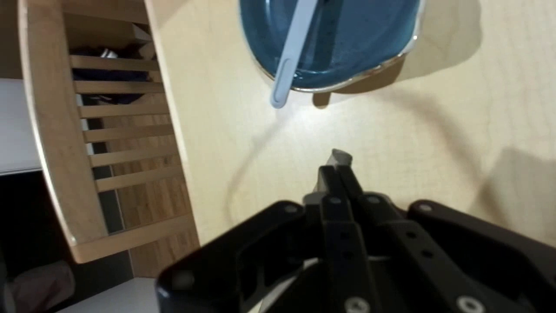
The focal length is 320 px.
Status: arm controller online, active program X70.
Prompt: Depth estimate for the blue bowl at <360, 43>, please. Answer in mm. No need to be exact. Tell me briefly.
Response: The depth is 283 millimeters.

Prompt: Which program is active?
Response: Program X70

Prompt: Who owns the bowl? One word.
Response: Unknown

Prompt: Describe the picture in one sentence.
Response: A black gripper reaches over a light wooden table holding a blue dish with a pale utensil resting on its rim.

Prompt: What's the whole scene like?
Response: A light wooden tabletop fills most of the view, with a blue dish and a pale utensil near the top and a dark gripper at the bottom. To the left, past the table's edge, is a slatted wooden chair. Soft shadows fall across the table.

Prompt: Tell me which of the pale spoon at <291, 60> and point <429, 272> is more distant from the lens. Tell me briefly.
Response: I'd go with the pale spoon at <291, 60>.

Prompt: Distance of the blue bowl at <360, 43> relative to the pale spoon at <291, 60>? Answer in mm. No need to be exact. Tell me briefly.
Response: Estimated: 63 millimeters.

